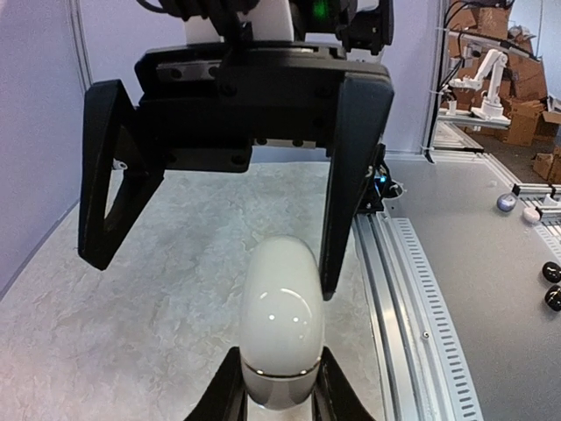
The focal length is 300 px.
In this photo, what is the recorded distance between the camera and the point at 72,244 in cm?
55.6

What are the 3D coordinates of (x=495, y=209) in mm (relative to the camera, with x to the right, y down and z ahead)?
(528, 6, 593)

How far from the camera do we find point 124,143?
128 mm

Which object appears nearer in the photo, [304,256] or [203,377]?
[304,256]

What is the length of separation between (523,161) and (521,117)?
678 millimetres

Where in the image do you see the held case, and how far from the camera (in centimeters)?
(282, 324), 7.1 centimeters

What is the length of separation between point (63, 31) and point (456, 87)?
1.44 m

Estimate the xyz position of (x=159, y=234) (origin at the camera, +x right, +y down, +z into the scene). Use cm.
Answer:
(-24.1, 5.7, 57.8)

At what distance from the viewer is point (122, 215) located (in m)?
0.12

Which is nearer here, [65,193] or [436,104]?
[65,193]

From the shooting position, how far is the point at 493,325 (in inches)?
13.89

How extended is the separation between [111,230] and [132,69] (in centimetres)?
82.1

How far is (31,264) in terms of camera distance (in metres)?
0.50

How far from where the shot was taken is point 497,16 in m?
2.48

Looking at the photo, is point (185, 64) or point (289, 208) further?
point (289, 208)

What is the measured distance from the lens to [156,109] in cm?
13.4

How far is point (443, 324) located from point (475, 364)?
0.08m

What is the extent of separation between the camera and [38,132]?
571 millimetres
